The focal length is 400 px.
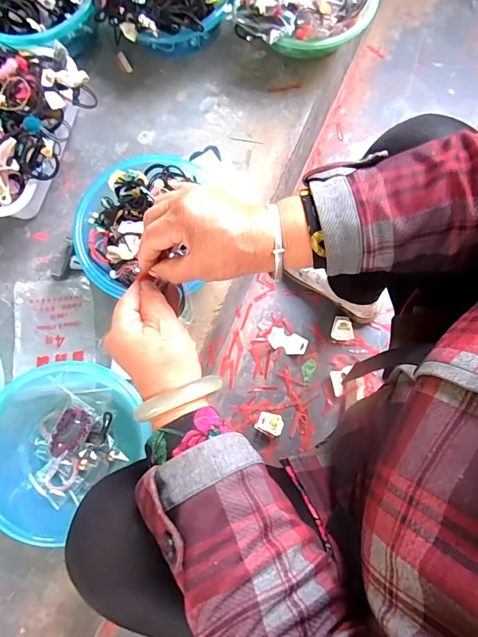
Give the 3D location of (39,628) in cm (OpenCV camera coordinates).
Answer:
(-26.4, 41.6, 54.8)

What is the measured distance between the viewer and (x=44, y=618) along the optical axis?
0.551 meters

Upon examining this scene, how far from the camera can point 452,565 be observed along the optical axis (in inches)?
6.92

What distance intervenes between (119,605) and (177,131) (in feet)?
2.249

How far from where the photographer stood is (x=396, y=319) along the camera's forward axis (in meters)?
0.387

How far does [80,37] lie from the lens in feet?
2.375

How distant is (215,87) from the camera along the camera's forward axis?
0.732 meters

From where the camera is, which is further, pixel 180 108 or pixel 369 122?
pixel 369 122

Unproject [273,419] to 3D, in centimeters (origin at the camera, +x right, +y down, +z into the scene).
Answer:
(6.7, 19.3, 75.5)

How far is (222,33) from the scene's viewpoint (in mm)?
745

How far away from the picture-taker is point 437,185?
0.287 m

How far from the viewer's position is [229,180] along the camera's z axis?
0.680m

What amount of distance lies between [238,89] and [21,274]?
1.606ft

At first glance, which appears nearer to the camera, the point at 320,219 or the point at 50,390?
the point at 320,219

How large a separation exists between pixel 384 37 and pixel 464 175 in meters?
0.921

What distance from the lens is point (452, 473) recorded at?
199 millimetres

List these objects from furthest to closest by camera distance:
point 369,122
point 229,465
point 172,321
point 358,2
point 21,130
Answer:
point 369,122 → point 358,2 → point 21,130 → point 172,321 → point 229,465

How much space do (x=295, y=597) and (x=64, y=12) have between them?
0.904 metres

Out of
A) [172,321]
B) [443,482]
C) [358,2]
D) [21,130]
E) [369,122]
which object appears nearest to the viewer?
[443,482]

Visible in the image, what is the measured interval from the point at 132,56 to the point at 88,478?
718 millimetres

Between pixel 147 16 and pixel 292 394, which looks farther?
pixel 292 394

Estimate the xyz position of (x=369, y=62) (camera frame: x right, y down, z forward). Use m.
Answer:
(0.318, -0.614, 0.960)

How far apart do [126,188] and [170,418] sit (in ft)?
1.432
